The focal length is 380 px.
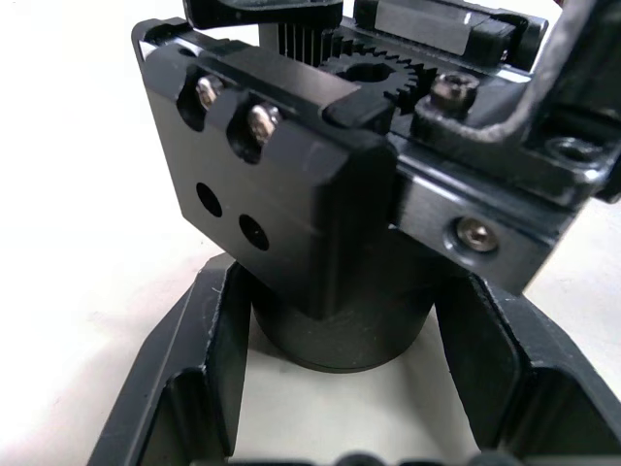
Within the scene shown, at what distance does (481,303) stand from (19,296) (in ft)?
0.37

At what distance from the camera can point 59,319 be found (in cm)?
9.7

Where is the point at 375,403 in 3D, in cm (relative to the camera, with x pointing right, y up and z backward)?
(1.5, -3.9, -8.7)

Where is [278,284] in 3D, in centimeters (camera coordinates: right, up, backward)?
(-0.5, -0.8, -6.0)

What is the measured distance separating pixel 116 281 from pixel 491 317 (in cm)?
9.3

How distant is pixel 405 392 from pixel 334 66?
72mm

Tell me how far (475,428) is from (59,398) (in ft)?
0.29

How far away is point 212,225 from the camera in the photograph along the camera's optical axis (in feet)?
0.21

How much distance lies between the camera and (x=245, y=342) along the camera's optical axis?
7.9 cm

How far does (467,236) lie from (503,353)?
2.5cm

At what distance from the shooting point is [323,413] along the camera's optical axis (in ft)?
0.28

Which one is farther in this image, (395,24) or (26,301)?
(26,301)

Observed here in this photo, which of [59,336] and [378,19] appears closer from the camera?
[378,19]

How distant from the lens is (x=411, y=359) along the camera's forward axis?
0.306 ft

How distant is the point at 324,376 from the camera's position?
0.09m

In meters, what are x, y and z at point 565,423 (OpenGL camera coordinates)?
(0.039, -0.029, -0.057)

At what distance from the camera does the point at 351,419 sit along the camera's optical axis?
8.5 cm

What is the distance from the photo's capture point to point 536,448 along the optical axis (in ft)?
0.20

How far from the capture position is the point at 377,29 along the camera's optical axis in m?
0.07

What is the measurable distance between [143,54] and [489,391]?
0.08m

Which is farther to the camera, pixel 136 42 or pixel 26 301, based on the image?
pixel 26 301
